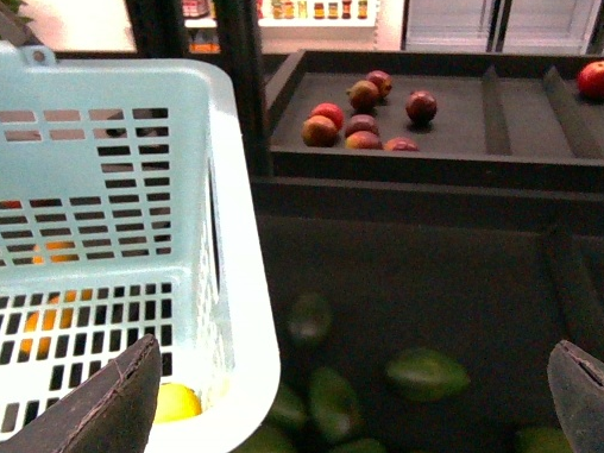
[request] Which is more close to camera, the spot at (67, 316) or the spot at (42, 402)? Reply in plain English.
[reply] It looks like the spot at (42, 402) is nearer.
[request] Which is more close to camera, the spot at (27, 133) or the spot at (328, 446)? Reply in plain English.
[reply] It looks like the spot at (27, 133) is nearer.
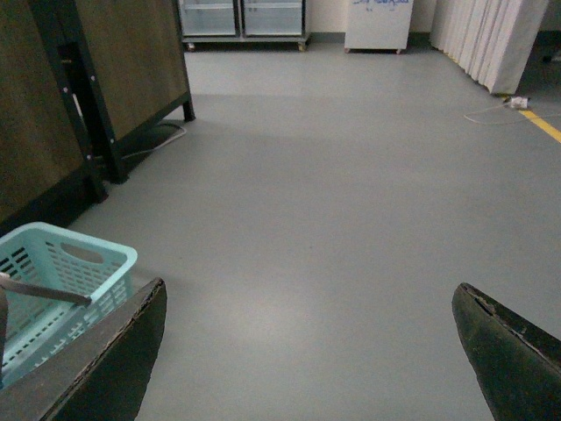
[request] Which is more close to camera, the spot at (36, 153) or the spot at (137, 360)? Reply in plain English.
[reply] It looks like the spot at (137, 360) is nearer.
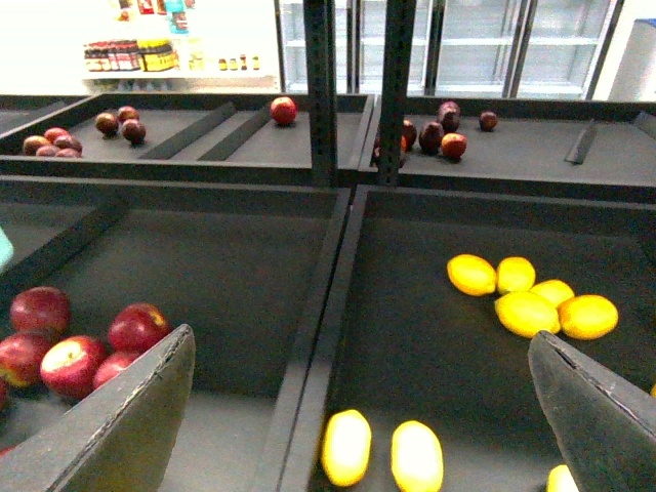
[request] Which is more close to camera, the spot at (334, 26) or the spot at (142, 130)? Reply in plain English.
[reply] It looks like the spot at (334, 26) is nearer.
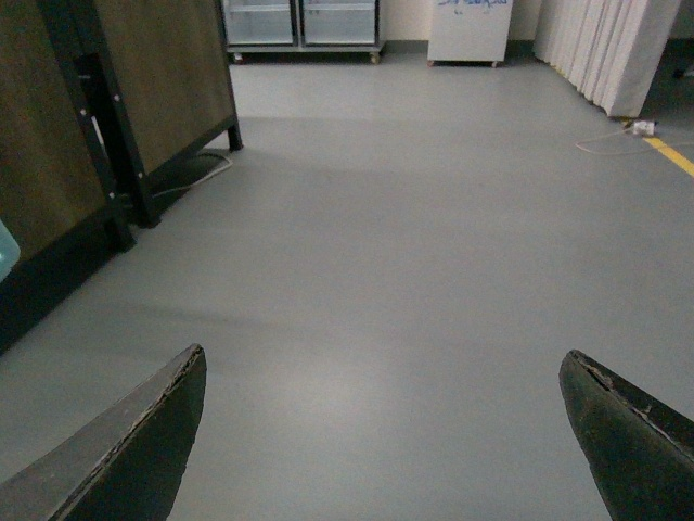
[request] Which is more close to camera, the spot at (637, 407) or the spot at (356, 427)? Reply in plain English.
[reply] It looks like the spot at (637, 407) is nearer.
